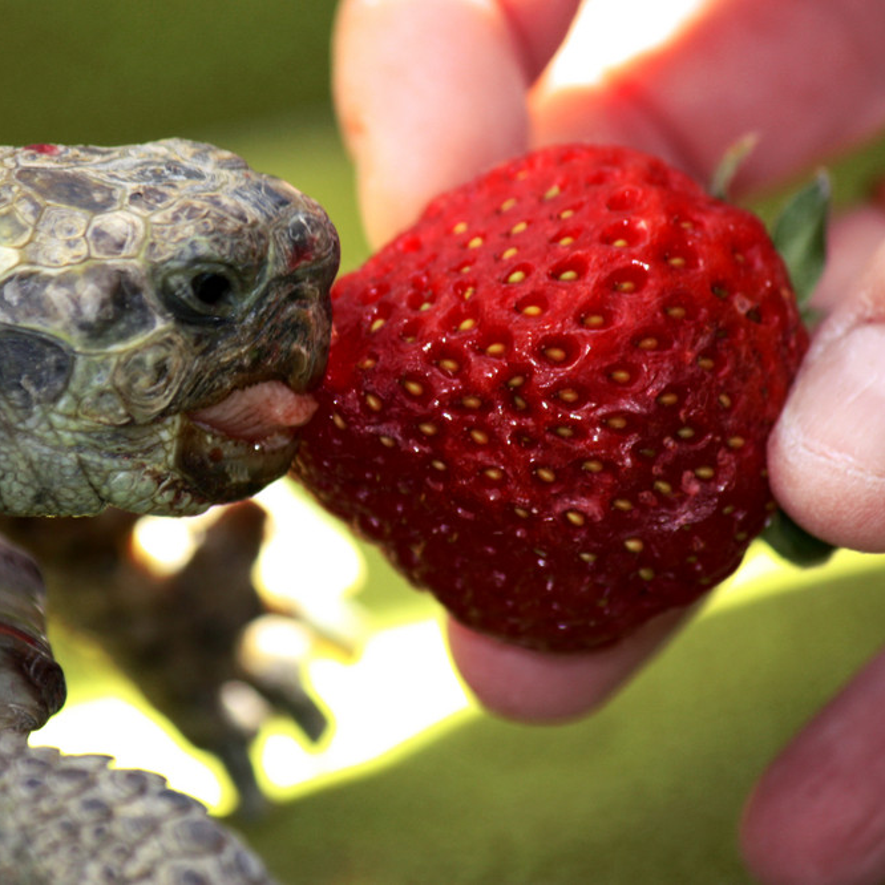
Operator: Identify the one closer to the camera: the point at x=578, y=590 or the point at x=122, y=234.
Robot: point at x=122, y=234
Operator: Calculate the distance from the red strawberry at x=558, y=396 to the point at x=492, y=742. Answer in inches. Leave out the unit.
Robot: 2.7
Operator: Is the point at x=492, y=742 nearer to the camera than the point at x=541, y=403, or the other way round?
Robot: point at x=541, y=403
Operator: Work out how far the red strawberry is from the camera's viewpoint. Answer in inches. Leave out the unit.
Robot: 5.5
